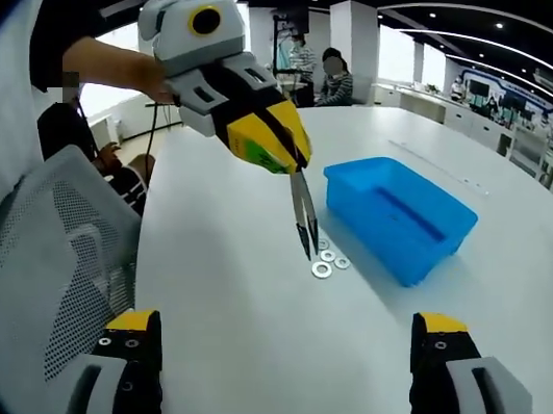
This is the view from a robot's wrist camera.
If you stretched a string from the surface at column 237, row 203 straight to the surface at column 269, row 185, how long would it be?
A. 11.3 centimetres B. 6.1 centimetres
B
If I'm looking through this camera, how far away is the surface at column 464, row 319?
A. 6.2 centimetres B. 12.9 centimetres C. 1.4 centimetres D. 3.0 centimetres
B
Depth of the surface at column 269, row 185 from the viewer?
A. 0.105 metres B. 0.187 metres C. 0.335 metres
C
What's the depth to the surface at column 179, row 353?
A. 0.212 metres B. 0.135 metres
B
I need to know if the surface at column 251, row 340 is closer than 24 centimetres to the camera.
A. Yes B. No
A
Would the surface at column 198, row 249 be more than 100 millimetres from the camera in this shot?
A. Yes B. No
A
